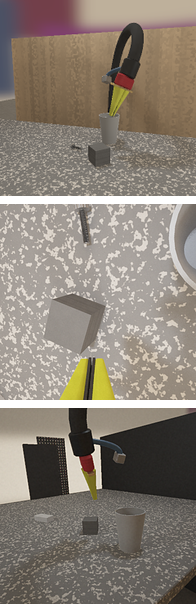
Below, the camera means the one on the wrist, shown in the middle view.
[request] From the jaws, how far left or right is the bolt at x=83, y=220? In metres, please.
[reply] left by 0.019 m
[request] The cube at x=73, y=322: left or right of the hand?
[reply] left
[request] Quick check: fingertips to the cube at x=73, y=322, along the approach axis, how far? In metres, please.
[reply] 0.096 m
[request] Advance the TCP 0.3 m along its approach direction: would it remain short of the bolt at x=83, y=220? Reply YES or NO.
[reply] NO
